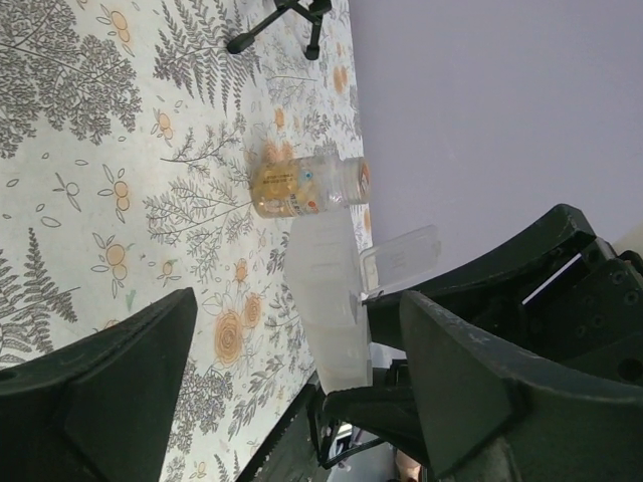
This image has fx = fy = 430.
Seen from the camera, of point (x=510, y=61) and point (x=627, y=240) the further one is point (x=510, y=61).
Comparing how far point (x=17, y=315) and point (x=268, y=97) are from the camera, the nearer is point (x=17, y=315).
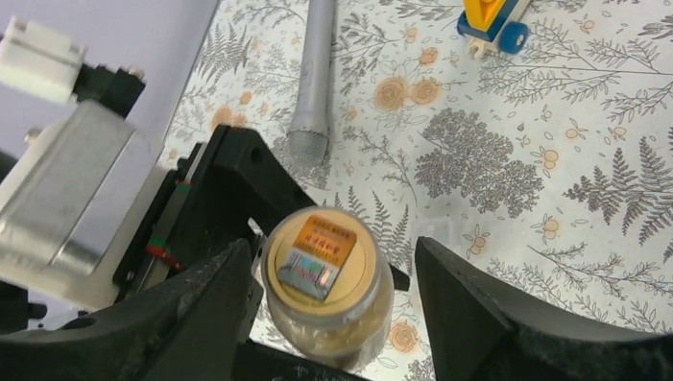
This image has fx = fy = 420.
Seen from the camera, of point (x=228, y=140) and point (x=650, y=288) the further one is point (x=650, y=288).
Comparing how far point (x=310, y=11) and point (x=370, y=373) are from the camera, the nearer is point (x=370, y=373).
